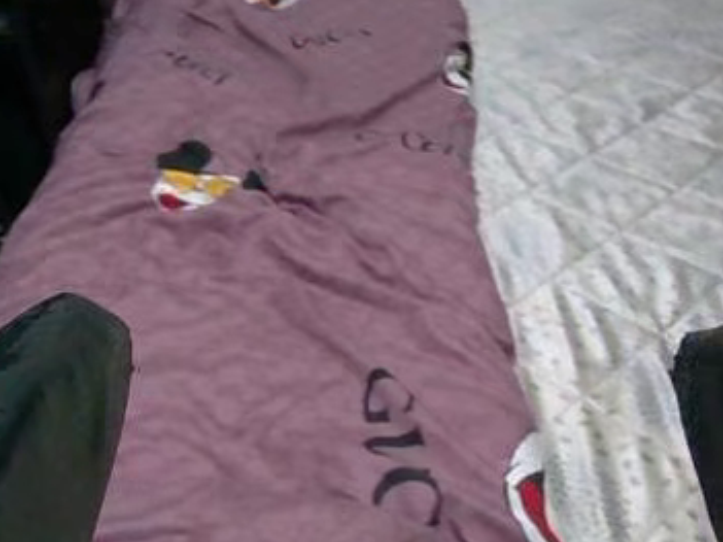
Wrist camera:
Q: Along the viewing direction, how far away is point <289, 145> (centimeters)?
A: Looks like 78.3 centimeters.
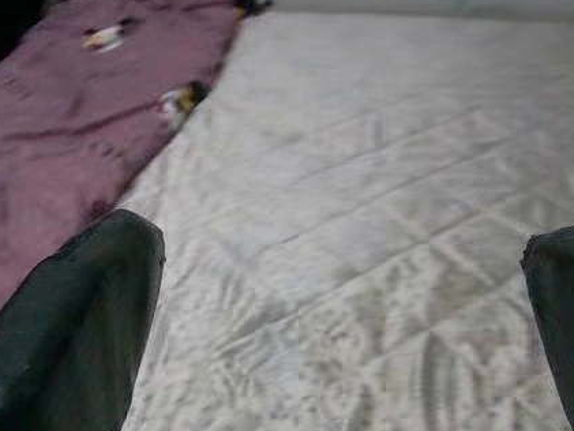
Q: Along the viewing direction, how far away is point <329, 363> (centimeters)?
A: Looks like 50.9 centimeters.
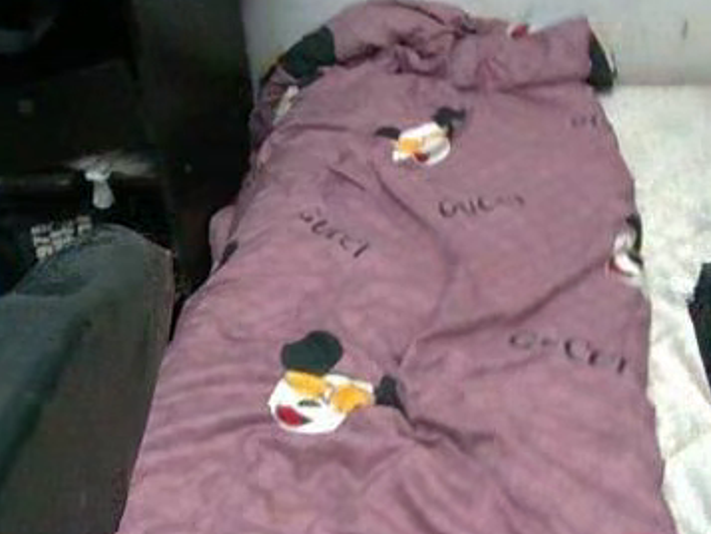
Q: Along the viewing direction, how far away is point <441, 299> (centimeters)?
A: Looks like 71.0 centimeters.
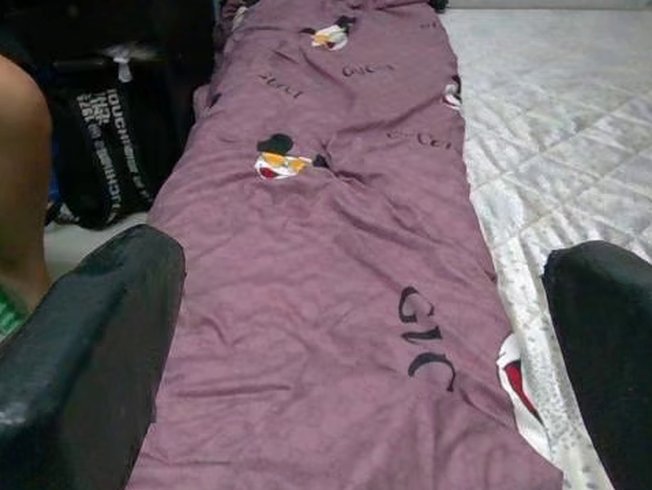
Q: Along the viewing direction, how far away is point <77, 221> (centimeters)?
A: Looks like 132.4 centimeters.
